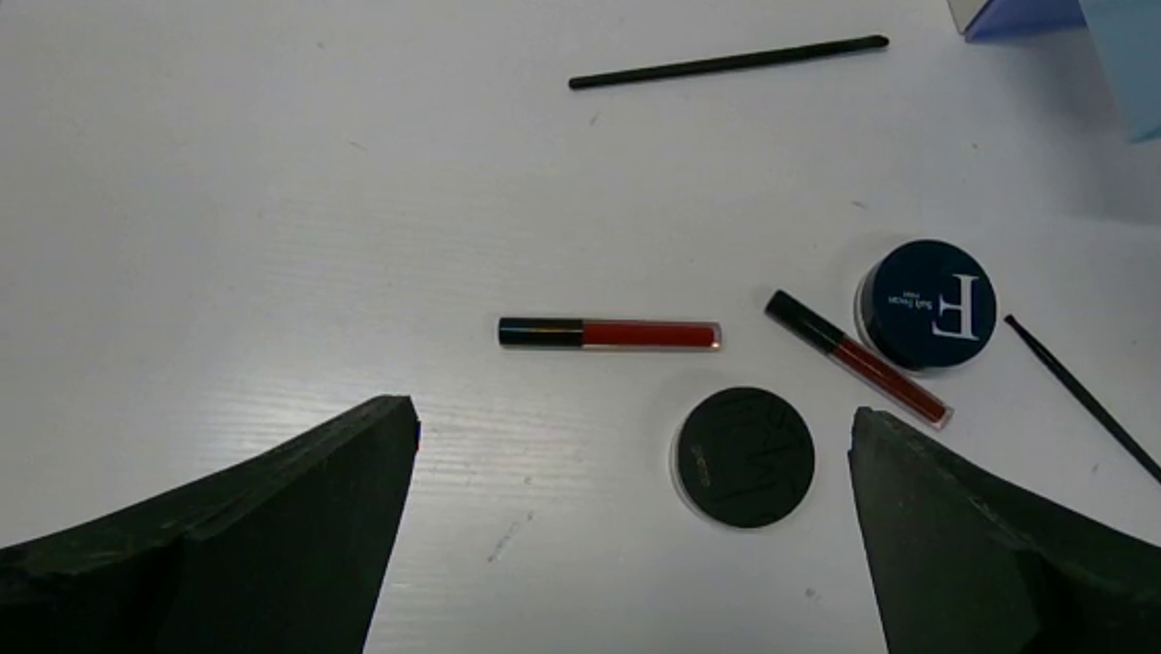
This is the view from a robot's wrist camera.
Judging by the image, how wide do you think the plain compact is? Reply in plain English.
It's about 2.4 inches across.
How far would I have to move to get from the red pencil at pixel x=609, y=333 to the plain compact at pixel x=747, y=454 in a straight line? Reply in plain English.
Somewhere around 3.4 inches.
